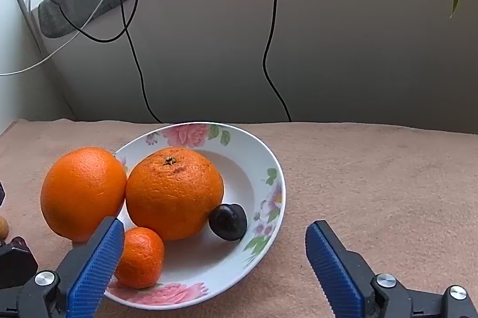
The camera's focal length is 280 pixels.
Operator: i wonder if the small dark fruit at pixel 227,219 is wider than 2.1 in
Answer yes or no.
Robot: No
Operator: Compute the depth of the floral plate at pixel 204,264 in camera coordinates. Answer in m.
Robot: Roughly 0.185 m
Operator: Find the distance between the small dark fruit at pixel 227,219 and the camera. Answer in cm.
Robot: Roughly 18.4 cm
